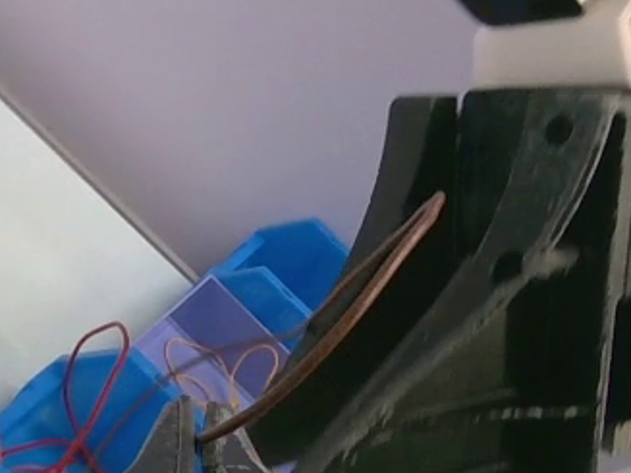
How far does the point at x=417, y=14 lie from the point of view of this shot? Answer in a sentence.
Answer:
The camera is separated from the point at x=417, y=14 by 71.7 centimeters.
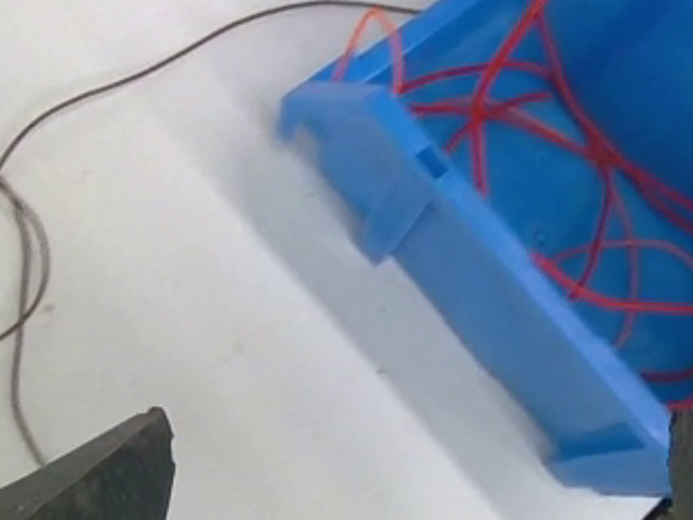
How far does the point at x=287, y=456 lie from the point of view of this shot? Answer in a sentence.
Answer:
The camera is separated from the point at x=287, y=456 by 37.8 centimeters.
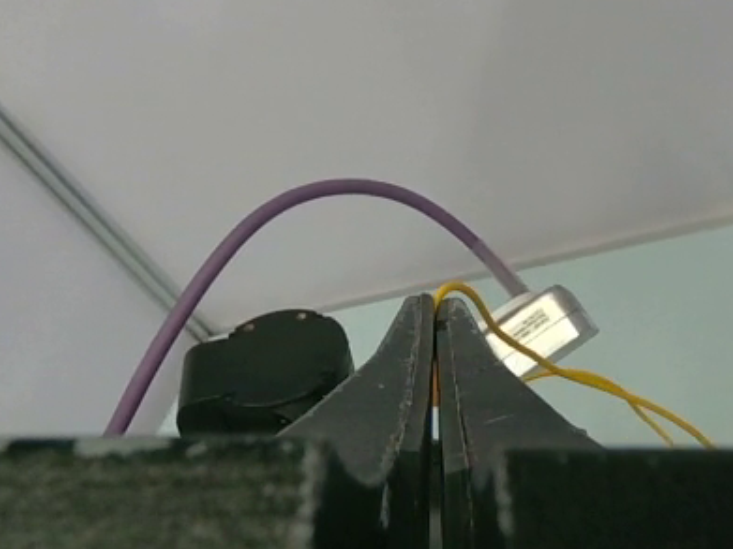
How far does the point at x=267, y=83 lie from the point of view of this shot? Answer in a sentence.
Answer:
The camera is separated from the point at x=267, y=83 by 88.4 centimeters.
